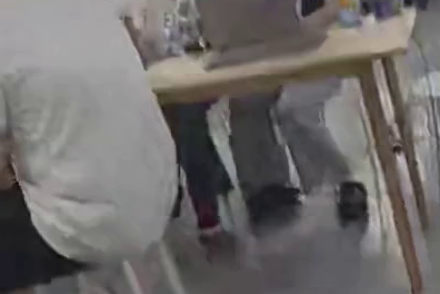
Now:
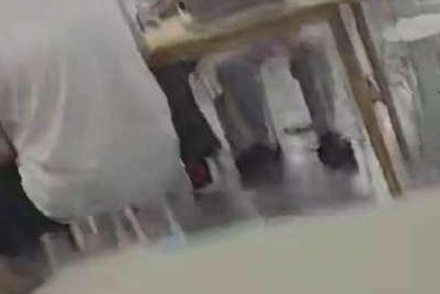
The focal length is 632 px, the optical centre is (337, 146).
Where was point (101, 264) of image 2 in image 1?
out of view
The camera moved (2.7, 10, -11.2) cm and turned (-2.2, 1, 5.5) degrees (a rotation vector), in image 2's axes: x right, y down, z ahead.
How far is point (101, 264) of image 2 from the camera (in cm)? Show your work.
In image 1: out of view, so can't triangulate
Estimated depth ≈ 108.7 cm
